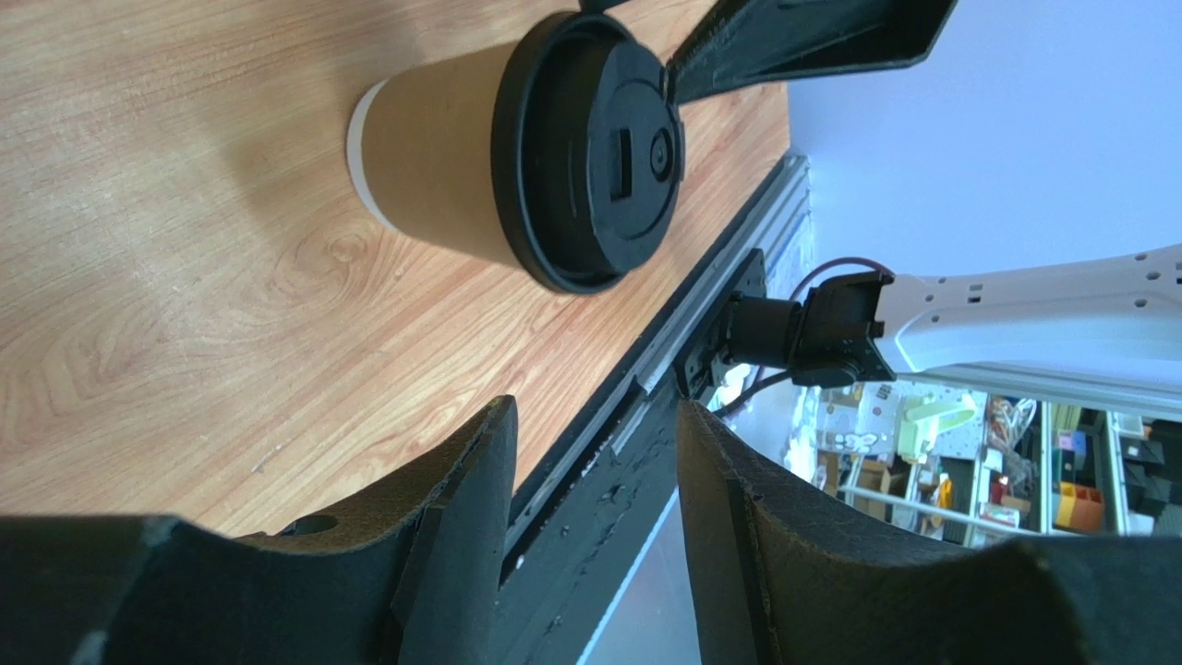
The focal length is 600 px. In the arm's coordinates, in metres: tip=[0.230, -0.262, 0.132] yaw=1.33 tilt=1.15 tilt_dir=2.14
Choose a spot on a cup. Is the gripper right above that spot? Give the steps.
Cup: pixel (444, 153)
Spot straight below the gripper: (308, 357)
Offset right in the picture ≈ 0.012 m
Offset up in the picture ≈ 0.069 m
Picture right, in the arm's axes = (cos(yaw), sin(yaw)) = (cos(1.33), sin(1.33)) = (0.238, 0.971)
Picture up, in the arm's axes = (-sin(yaw), cos(yaw)) = (-0.971, 0.238)
Move = offset right × picture right + offset up × picture up = 0.012 × (0.238, 0.971) + 0.069 × (-0.971, 0.238) = (-0.064, 0.028) m
Target = tip + move = (0.230, -0.262) + (-0.064, 0.028) = (0.166, -0.234) m
Distance to move = √((-0.064)² + 0.028²) = 0.070 m
Lined up (within 0.02 m)? 0.070 ≥ 0.02, so no
